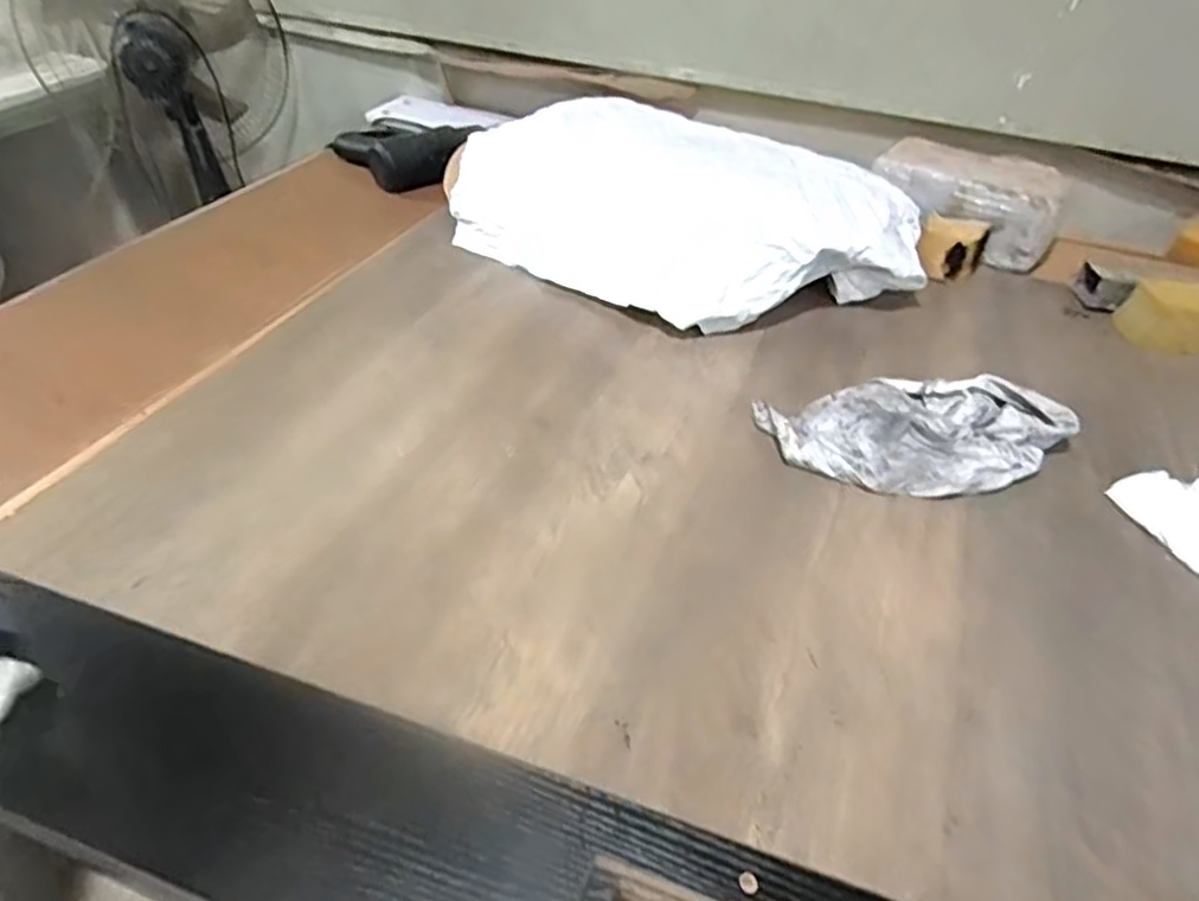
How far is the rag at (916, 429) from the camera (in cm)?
69.0
